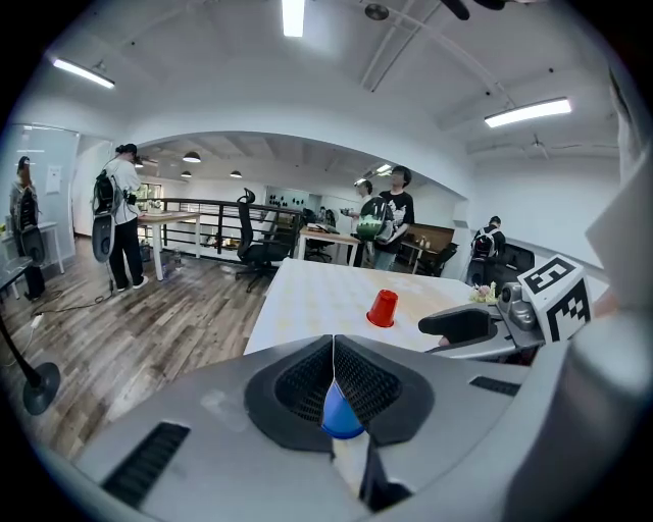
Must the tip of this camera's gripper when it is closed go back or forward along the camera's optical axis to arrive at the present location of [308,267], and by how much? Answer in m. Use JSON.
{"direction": "forward", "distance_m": 0.546}

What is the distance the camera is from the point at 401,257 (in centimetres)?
488.3

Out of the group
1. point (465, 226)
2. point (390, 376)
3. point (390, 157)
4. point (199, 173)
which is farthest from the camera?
point (199, 173)

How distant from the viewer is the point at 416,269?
3.748 metres

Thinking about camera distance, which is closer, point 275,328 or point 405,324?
point 275,328

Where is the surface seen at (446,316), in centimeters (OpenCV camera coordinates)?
(15.7, 7.4, 17.2)

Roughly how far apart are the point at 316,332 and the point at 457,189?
12.369ft

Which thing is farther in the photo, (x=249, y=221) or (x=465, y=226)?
(x=465, y=226)

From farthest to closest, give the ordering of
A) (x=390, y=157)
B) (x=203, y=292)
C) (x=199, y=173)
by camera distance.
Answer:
(x=199, y=173), (x=390, y=157), (x=203, y=292)

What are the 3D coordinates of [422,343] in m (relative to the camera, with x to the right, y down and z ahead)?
(0.216, 0.188, 0.301)

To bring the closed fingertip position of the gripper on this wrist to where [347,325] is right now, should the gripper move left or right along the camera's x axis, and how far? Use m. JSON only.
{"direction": "right", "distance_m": 0.033}

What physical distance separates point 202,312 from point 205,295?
0.306 meters

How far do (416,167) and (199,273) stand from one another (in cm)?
379.8

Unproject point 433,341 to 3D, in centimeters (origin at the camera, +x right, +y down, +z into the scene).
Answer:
(25.2, 19.4, 31.0)

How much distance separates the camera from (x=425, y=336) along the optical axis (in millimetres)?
324

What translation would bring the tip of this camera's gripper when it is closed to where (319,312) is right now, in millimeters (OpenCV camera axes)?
(-31, 71, 257)

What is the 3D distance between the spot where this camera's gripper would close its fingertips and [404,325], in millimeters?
335

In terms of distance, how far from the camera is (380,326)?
1.142ft

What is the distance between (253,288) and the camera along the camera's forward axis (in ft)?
5.796

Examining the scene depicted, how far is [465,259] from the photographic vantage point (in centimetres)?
272.4

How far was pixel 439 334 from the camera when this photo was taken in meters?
0.179

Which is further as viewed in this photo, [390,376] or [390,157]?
[390,157]

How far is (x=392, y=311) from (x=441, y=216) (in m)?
4.462

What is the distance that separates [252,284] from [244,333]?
0.862 meters

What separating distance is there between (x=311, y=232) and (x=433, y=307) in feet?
5.430

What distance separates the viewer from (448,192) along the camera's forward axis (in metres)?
2.625

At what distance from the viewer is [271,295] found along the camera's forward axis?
1.301 ft
